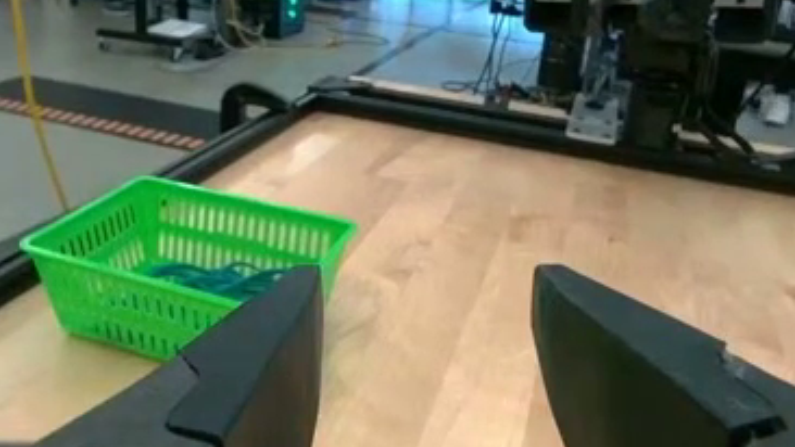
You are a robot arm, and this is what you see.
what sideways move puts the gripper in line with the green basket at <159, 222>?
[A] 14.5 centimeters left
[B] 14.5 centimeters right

A

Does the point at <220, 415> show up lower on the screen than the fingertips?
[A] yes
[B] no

A

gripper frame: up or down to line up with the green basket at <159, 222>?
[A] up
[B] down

B

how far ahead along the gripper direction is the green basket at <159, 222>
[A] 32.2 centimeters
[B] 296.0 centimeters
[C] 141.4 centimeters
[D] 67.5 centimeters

A

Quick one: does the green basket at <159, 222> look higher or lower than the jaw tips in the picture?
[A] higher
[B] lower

A

